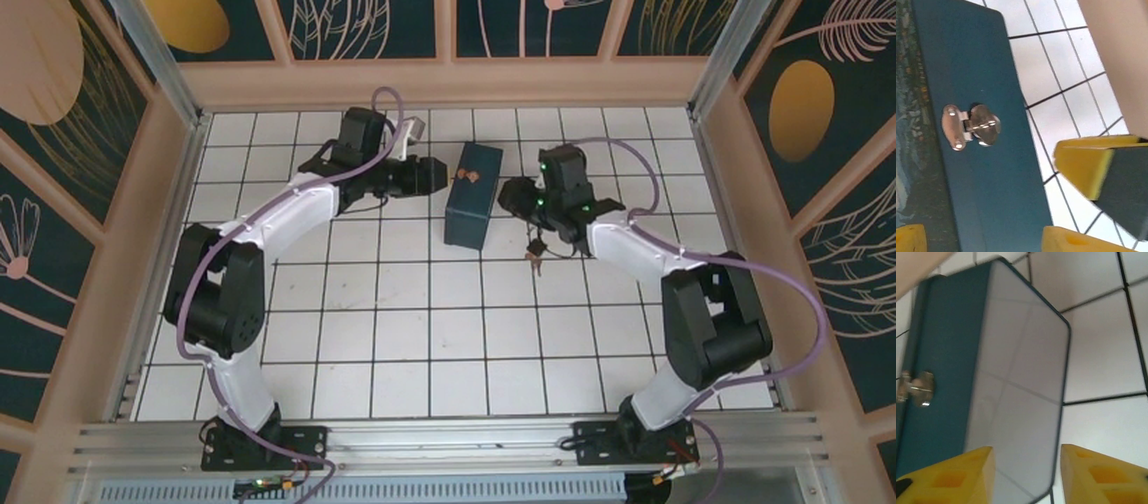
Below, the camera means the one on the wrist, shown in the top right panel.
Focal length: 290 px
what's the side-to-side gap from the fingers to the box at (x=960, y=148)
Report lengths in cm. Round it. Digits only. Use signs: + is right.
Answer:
-1
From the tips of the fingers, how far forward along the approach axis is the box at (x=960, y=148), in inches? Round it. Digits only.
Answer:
2
